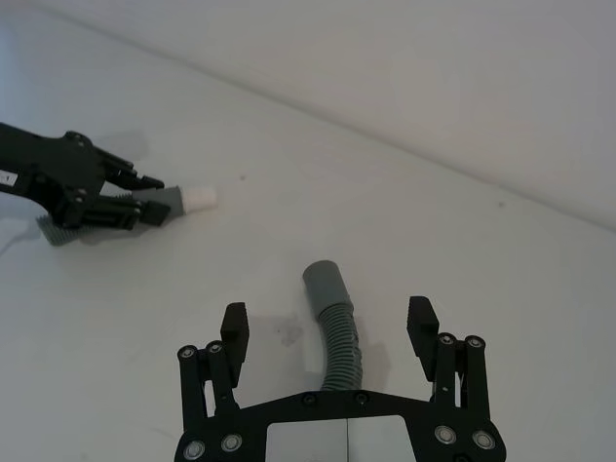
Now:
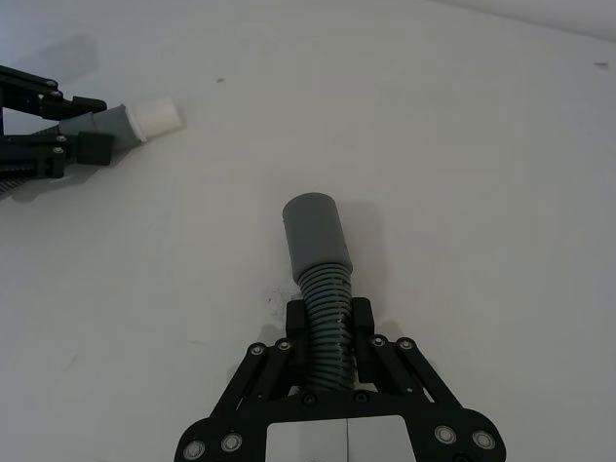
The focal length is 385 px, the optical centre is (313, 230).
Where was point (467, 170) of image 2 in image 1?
[414, 260]
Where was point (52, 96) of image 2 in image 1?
[130, 173]
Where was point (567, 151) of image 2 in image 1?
[478, 255]
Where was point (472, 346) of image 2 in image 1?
[415, 374]
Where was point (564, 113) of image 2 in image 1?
[477, 231]
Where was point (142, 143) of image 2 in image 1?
[185, 214]
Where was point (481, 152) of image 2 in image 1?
[424, 250]
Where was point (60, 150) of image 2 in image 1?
[138, 211]
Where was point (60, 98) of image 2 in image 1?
[134, 175]
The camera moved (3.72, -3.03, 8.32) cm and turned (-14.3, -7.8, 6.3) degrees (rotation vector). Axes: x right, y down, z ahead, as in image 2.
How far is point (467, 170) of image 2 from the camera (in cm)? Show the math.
Same point in image 1: (414, 260)
Lens distortion: small
Corrected for the turn = (414, 260) rotated by (14.3, 7.8, -6.3) degrees = (472, 147)
Disparity in y = 147 - 170 = -23 px
Pixels from centre = 147 - 230 = -83 px
Depth = (focal length * move down - pixels from centre * move ahead) / disparity = (385 * (-3.03) - (-83) * 8.32) / (-23) = (-1166.55 - (-690.56)) / (-23) = -475.99 / (-23) = 20.7 cm
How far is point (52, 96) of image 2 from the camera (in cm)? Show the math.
Same point in image 1: (130, 173)
Lens distortion: small
Corrected for the turn = (130, 173) rotated by (14.3, 7.8, -6.3) degrees = (171, 94)
Disparity in x = 171 - 52 = 119 px
Pixels from centre = 171 - 313 = -142 px
Depth = (focal length * move right - pixels from centre * move ahead) / disparity = (385 * 3.72 - (-142) * 8.32) / 119 = (1432.2 - (-1181.44)) / 119 = 2613.64 / 119 = 22.0 cm
